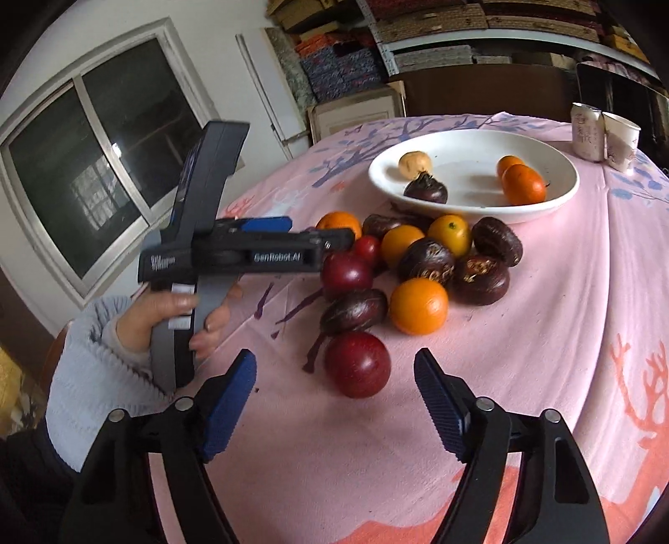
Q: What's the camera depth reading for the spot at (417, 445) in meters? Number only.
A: 0.108
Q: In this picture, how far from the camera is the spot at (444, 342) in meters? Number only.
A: 0.148
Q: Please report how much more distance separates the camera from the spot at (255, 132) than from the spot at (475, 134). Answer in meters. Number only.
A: 0.939
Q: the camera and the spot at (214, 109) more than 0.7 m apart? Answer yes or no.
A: Yes.
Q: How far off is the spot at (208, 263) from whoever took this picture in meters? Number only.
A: 0.141
